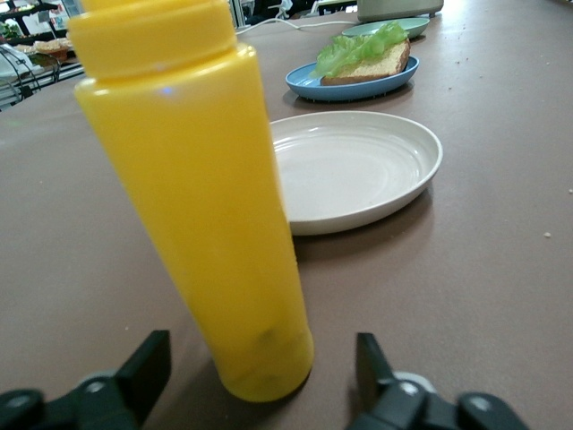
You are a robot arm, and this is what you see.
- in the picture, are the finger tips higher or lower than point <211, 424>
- higher
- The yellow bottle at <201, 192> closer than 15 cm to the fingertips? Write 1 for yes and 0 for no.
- 1
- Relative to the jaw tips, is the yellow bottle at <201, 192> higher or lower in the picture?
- higher
